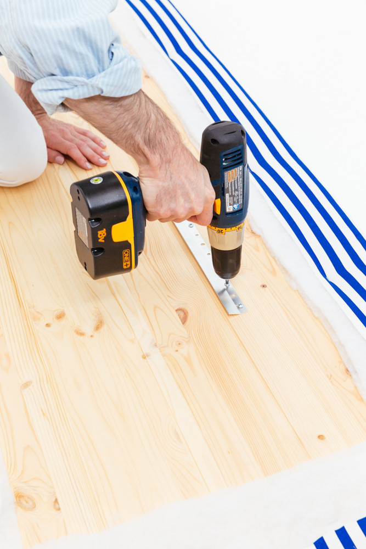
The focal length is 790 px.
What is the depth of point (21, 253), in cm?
120.5
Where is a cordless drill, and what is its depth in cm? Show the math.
Location: (126, 210)
Endpoints: (75, 238), (248, 180)
Size in pixels = √((248 − 75)² + (238 − 180)²) = 182 px
Actual size ≈ 23.3 cm
Distance = focal length × actual size ÷ size in pixels = 790 × 23.3 ÷ 182 = 101.1 cm
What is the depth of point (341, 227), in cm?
128.3
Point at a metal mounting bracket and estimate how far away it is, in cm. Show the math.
Location: (208, 268)
Endpoints: (181, 222), (238, 313)
Size in pixels = √((238 − 181)² + (313 − 222)²) = 107 px
Actual size ≈ 16.3 cm
Distance = focal length × actual size ÷ size in pixels = 790 × 16.3 ÷ 107 = 120.3 cm
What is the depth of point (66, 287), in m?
1.163
